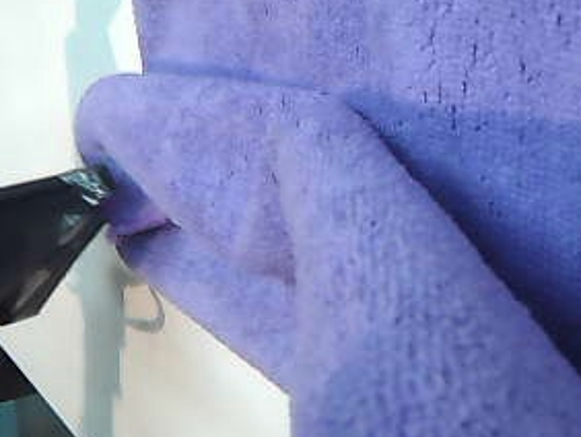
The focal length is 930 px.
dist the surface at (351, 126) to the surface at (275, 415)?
Around 0.137 meters
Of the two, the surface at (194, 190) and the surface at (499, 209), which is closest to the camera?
The surface at (499, 209)
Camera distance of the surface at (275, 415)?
Around 0.321 meters
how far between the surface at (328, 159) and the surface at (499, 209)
Around 0.036 meters
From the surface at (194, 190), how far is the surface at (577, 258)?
Around 0.129 meters
